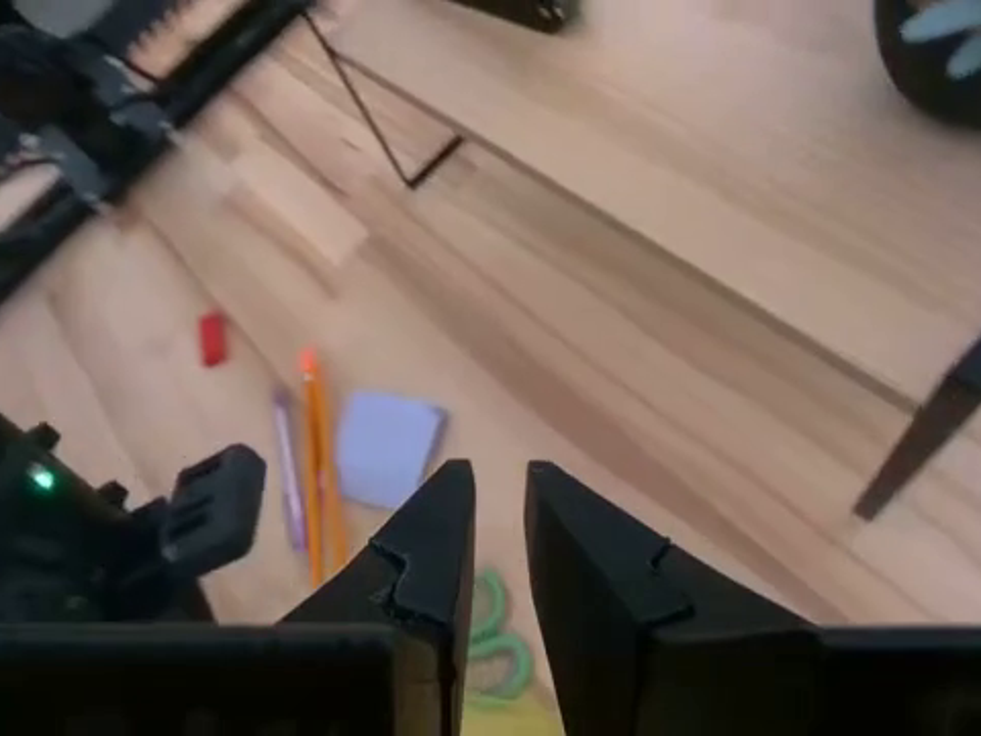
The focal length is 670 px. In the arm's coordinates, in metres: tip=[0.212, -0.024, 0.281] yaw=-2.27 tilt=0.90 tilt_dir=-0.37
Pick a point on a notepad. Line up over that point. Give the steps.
Notepad: pixel (391, 426)
Where the gripper would land: (675, 644)
Gap right in the image ≈ -0.164 m
Gap up in the image ≈ 0.145 m
Image right, in the arm's axes = (cos(yaw), sin(yaw)) = (cos(-2.27), sin(-2.27)) = (-0.644, -0.765)
Image up, in the arm's axes = (-sin(yaw), cos(yaw)) = (0.765, -0.644)
Move = gap right × image right + gap up × image up = -0.164 × (-0.644, -0.765) + 0.145 × (0.765, -0.644) = (0.217, 0.032) m
New position = tip + move = (0.212, -0.024) + (0.217, 0.032) = (0.429, 0.008) m
Distance to move = √(0.217² + 0.032²) = 0.219 m
Lined up before moving (within 0.02 m)? 0.219 ≥ 0.02, so no
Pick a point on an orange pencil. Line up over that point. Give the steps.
Orange pencil: pixel (309, 356)
Where the gripper would land: (675, 644)
Gap right in the image ≈ -0.236 m
Gap up in the image ≈ 0.214 m
Image right, in the arm's axes = (cos(yaw), sin(yaw)) = (cos(-2.27), sin(-2.27)) = (-0.644, -0.765)
Image up, in the arm's axes = (-sin(yaw), cos(yaw)) = (0.765, -0.644)
Move = gap right × image right + gap up × image up = -0.236 × (-0.644, -0.765) + 0.214 × (0.765, -0.644) = (0.316, 0.043) m
New position = tip + move = (0.212, -0.024) + (0.316, 0.043) = (0.528, 0.019) m
Distance to move = √(0.316² + 0.043²) = 0.319 m
Lined up before moving (within 0.02 m)? 0.319 ≥ 0.02, so no
